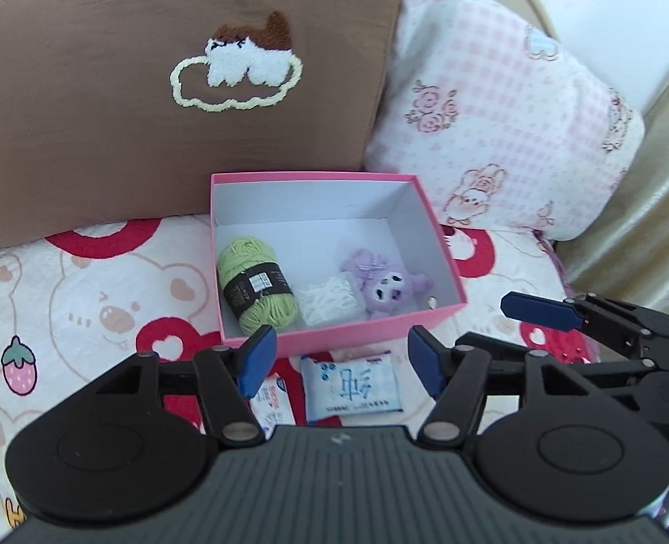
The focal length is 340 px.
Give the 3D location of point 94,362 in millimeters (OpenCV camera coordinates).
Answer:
(-294, 116, 334)

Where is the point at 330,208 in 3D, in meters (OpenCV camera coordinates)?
(-0.006, -0.095, 0.504)

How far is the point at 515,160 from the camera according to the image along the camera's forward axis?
512mm

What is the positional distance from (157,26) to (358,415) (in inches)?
21.11

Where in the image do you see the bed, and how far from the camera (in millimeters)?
(84,289), 370 millimeters

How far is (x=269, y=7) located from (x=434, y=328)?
1.584 ft

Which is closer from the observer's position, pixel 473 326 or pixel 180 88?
pixel 180 88

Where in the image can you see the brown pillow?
(107, 106)

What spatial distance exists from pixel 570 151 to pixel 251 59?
22.25 inches

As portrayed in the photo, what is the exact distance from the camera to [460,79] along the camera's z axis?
0.388 m

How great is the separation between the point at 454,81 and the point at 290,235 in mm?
324

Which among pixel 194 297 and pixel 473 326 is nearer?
pixel 194 297

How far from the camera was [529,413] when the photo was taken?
61 mm

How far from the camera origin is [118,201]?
391mm

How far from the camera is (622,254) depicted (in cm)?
72.2

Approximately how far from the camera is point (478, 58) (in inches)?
14.31

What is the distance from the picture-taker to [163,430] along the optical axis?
0.059 metres

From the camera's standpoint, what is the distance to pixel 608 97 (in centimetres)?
41.8

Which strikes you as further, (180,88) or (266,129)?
(266,129)
